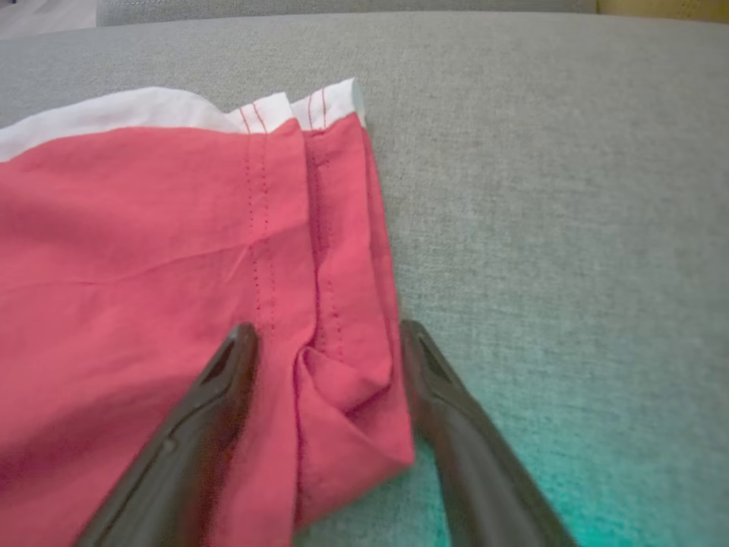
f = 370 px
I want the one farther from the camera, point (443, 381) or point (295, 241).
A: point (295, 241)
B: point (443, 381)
A
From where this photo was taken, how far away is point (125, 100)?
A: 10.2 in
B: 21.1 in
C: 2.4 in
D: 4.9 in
D
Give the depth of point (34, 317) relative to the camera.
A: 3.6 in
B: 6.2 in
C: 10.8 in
A
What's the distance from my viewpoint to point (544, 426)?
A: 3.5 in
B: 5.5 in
A
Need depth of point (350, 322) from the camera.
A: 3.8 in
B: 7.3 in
A
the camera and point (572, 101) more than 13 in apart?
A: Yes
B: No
B
